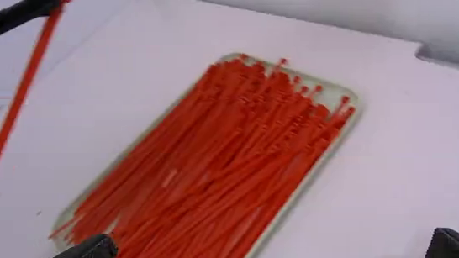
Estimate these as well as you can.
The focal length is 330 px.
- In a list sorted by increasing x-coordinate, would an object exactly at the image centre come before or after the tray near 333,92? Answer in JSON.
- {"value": "before"}
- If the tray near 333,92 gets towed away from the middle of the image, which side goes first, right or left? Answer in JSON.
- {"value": "right"}
